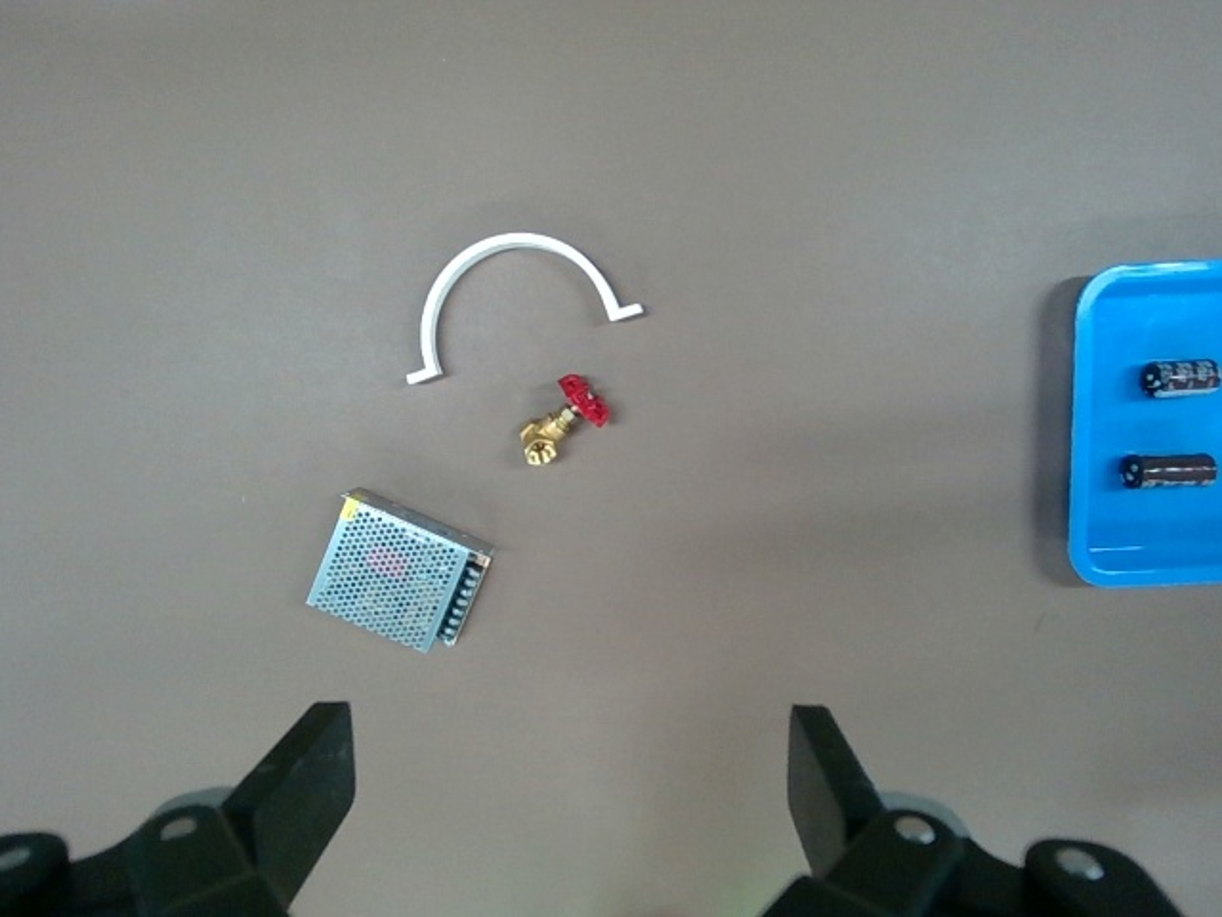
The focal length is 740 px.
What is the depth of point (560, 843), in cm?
67.8
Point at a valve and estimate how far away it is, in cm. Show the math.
Position in the image: (545, 430)
Edges: (523, 442), (593, 394)
Span in pixels = √((593 - 523)² + (442 - 394)²) = 85 px
Real span ≈ 7.2 cm
Depth = focal length × real span / span in pixels = 740 × 7.2 / 85 = 62.7 cm
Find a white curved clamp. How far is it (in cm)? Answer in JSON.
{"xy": [516, 239], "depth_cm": 59.5}
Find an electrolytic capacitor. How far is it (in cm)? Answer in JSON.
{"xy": [1138, 469], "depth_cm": 60.6}
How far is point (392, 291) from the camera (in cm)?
61.5
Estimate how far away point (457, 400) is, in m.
0.626
